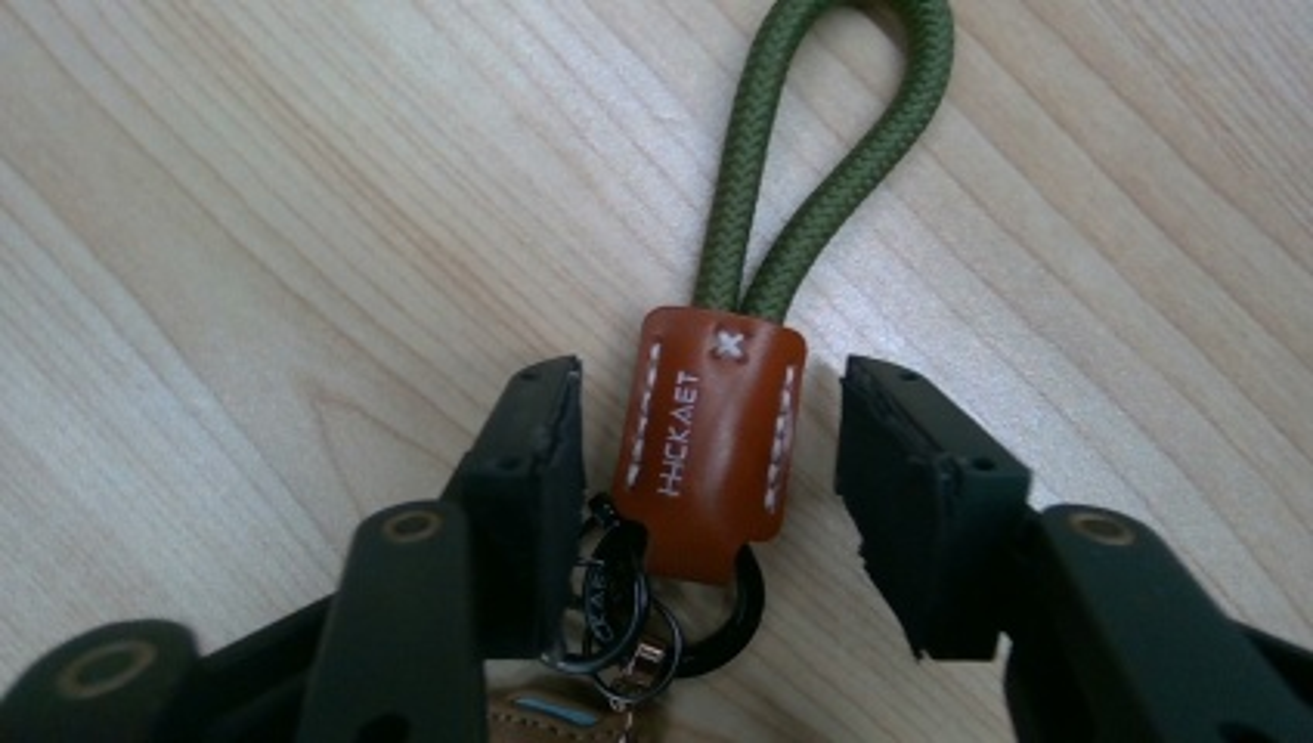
Operator: Give me the range from the camera to the brown leather tag at 716,373. Report lengths in cm. Round it. Just the number.
Robot: 10
Operator: Checking: how far is the strap at 881,147 from my camera right now in cm? Round it. Just the number.
Robot: 11
Operator: How far are the strap at 881,147 and the brown leather tag at 716,373 from each other in cm? Round it. Just the number.
Robot: 5
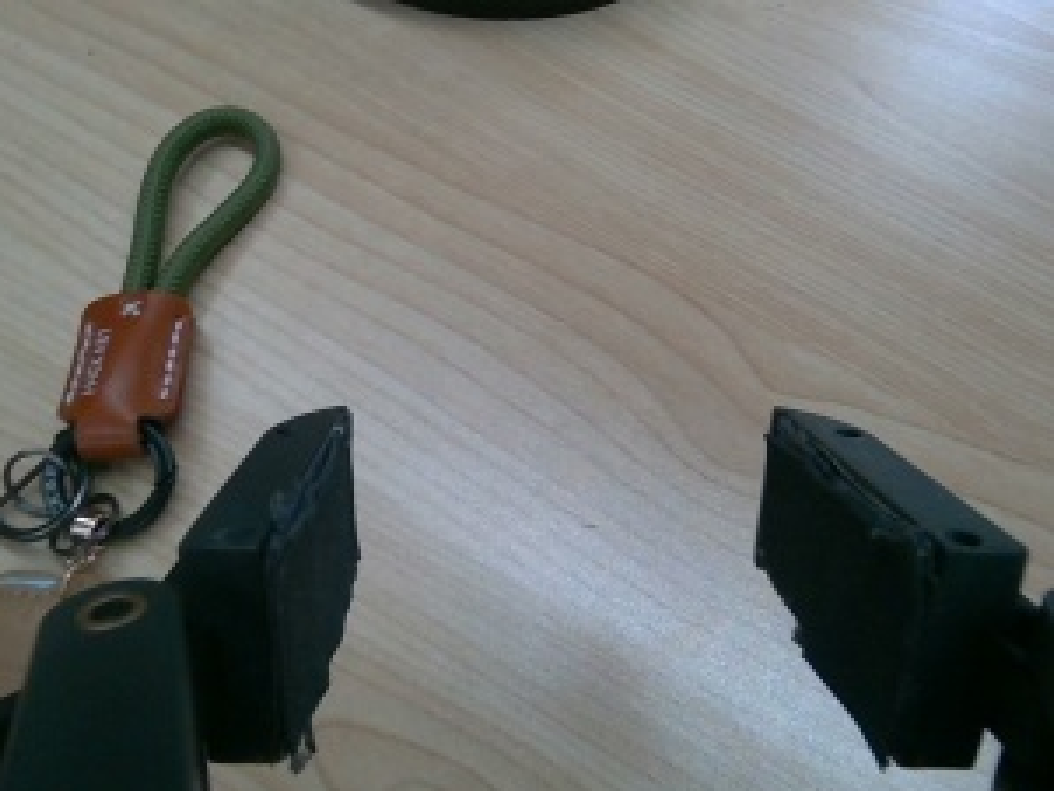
Operator: Give me the range from the camera to the brown leather tag at 124,383. Report lengths in cm. Round it. Just the number.
Robot: 16
